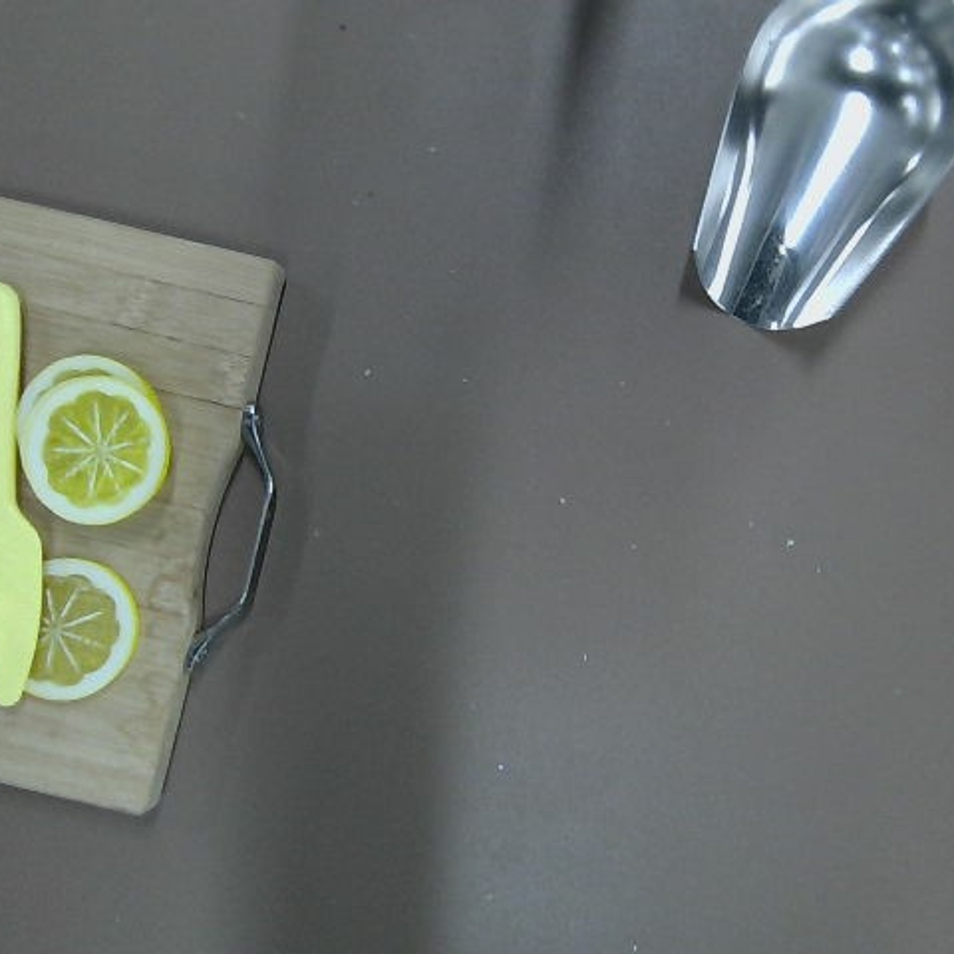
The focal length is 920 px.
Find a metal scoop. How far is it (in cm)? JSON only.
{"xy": [833, 161], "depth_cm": 38.9}
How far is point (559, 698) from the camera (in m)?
0.403
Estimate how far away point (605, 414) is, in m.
0.407
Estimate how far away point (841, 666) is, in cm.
40.6
